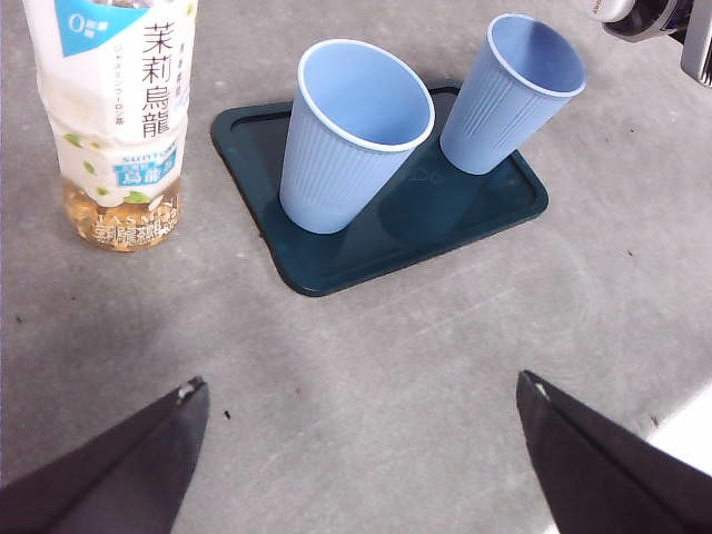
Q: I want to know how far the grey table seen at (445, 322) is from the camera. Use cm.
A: 36.7
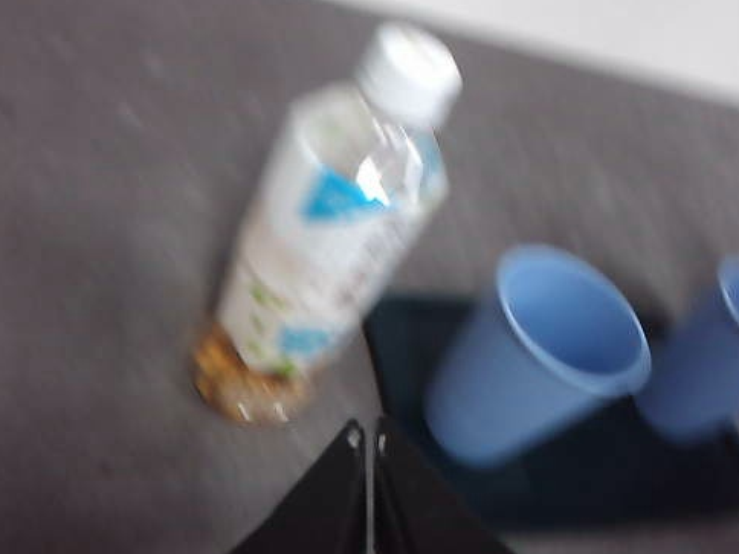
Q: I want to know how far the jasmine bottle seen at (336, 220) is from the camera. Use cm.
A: 25.0
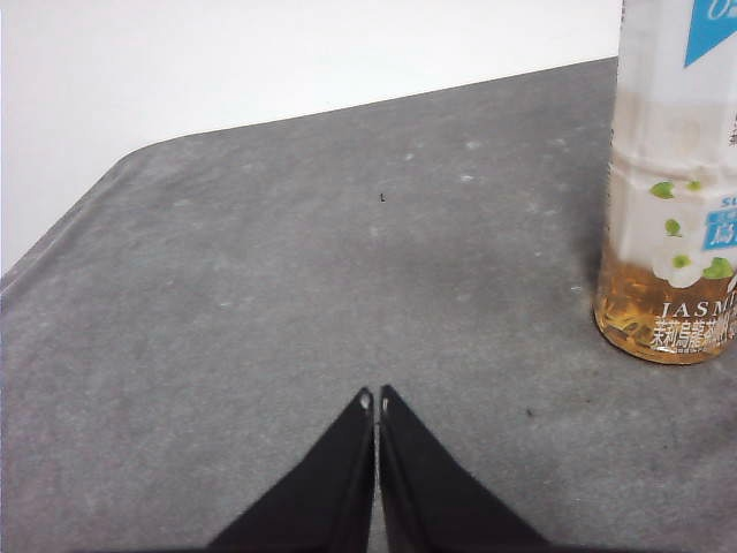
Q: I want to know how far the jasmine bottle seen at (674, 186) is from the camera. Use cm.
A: 20.5
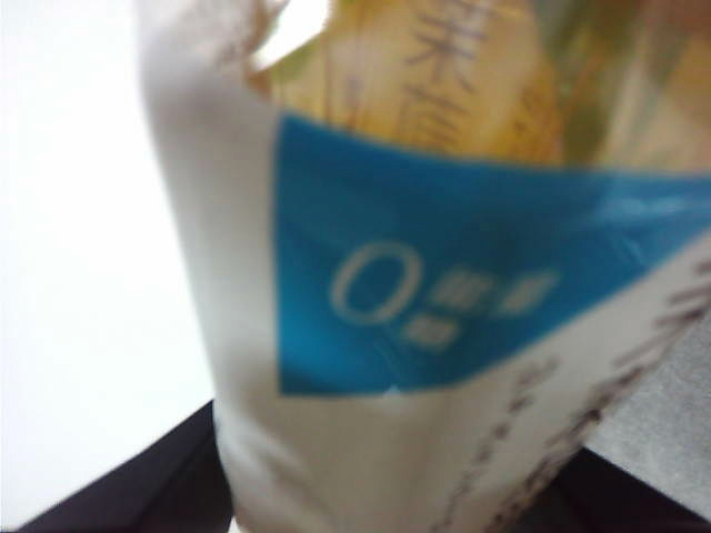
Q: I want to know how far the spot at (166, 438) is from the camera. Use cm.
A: 9.1
